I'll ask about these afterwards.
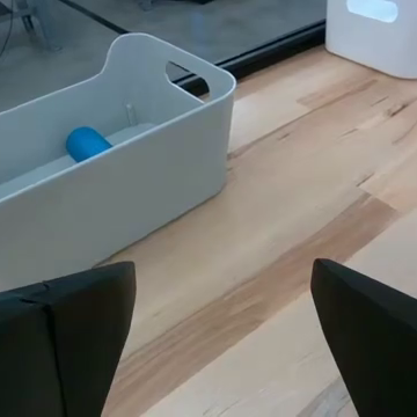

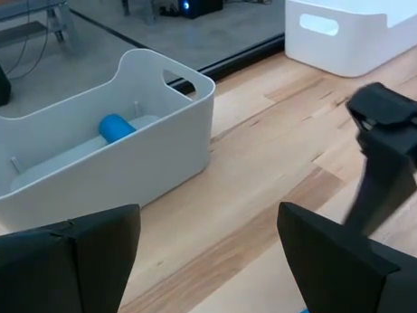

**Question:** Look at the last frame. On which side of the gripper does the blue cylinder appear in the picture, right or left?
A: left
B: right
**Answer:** A

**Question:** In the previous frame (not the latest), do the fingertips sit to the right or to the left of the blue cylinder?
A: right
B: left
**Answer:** A

